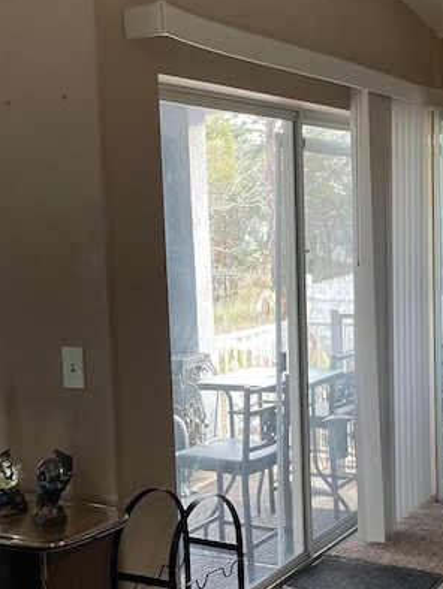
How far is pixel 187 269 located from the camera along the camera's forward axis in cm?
334

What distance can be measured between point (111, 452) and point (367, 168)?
1.84 m

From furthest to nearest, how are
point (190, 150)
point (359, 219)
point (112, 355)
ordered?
point (359, 219), point (190, 150), point (112, 355)

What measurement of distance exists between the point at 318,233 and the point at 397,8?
1116mm

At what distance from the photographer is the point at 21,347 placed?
292 cm

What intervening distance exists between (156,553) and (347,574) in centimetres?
124

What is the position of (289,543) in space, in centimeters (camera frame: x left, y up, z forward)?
(-28, -102, 395)

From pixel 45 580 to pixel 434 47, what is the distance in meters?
3.24

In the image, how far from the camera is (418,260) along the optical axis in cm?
462

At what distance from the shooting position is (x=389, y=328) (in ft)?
14.0

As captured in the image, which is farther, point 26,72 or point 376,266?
point 376,266

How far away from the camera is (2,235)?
2926mm

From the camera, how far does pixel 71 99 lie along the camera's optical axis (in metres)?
2.74

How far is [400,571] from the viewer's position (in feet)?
12.7

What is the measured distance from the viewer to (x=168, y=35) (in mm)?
2773

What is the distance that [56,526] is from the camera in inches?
101

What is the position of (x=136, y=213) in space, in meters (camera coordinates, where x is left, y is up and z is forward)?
(0.24, 0.23, 2.82)

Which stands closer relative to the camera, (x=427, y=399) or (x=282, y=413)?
(x=282, y=413)

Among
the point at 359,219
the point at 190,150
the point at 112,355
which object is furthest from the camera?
the point at 359,219

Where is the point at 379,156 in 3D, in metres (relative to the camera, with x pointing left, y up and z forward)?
(-0.66, 0.57, 4.14)

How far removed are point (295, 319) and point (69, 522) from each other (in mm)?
1584

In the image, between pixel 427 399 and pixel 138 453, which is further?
pixel 427 399

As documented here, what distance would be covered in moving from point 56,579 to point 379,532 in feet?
5.86
